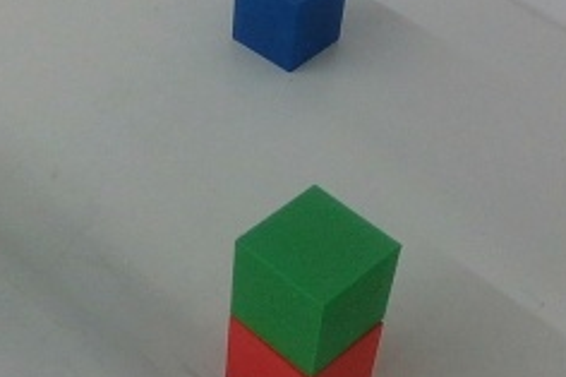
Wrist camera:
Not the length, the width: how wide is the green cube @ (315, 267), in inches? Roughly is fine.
3 in
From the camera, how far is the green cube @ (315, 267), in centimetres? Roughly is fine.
44 cm
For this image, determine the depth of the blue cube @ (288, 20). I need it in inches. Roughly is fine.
26 in
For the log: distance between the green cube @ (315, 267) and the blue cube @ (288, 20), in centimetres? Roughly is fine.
26 cm
